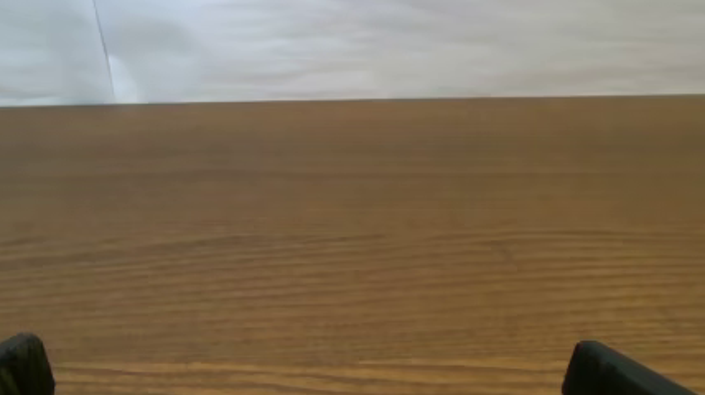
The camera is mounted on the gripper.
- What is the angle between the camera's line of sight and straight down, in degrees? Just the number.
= 57
